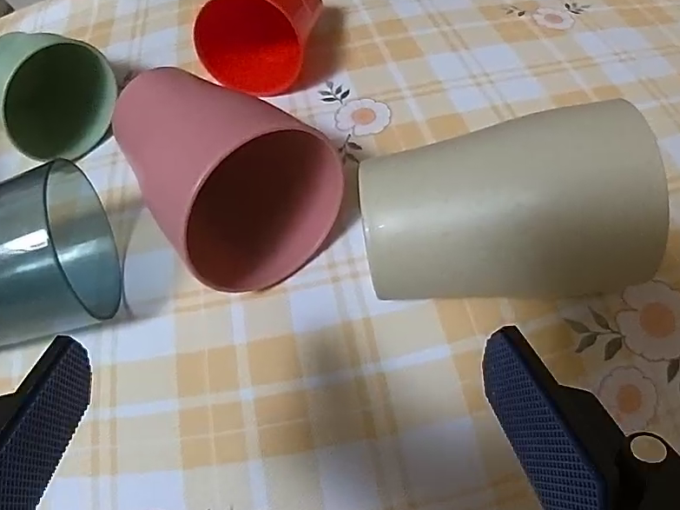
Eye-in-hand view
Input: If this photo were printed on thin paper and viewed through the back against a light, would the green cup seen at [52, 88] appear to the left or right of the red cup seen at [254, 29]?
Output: right
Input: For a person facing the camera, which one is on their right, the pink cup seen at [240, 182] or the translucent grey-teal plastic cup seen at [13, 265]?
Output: the translucent grey-teal plastic cup
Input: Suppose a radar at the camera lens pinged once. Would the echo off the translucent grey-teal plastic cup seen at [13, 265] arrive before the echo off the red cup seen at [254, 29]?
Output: yes
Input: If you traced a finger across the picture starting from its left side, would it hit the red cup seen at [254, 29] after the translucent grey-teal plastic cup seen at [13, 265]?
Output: yes
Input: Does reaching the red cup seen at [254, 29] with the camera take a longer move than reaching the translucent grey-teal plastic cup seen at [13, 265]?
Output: yes
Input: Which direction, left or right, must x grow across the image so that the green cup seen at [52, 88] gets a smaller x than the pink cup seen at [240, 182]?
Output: right
